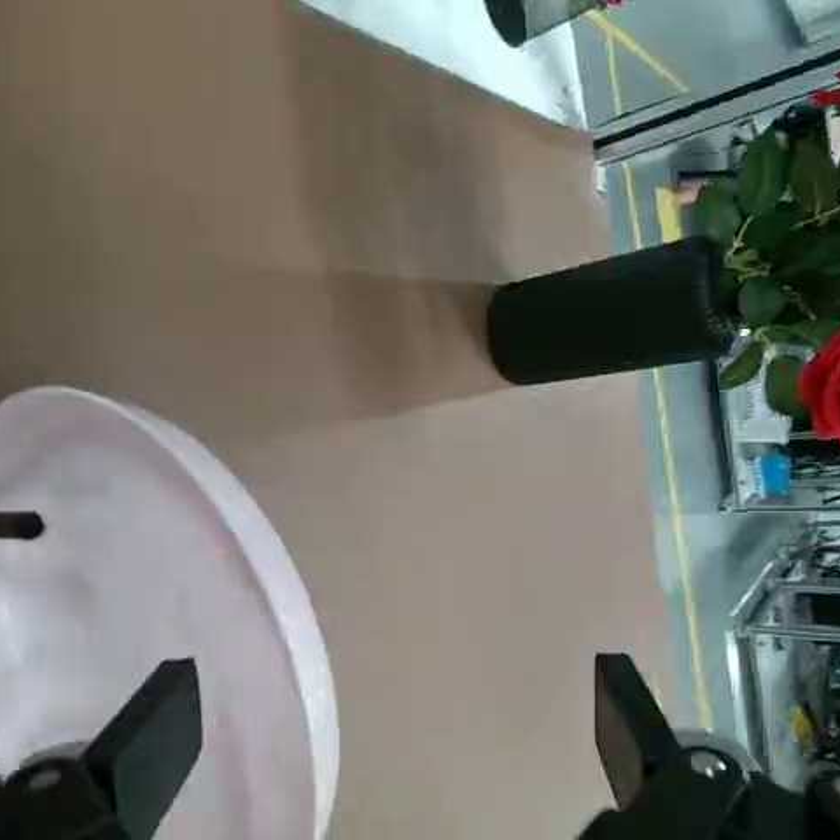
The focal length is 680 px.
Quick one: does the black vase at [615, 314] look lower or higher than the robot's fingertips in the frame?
Higher.
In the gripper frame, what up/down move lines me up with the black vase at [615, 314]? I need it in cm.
Up by 9.5 centimeters.
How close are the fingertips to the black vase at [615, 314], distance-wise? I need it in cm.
41.6 centimeters.
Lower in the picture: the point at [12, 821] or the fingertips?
The point at [12, 821].
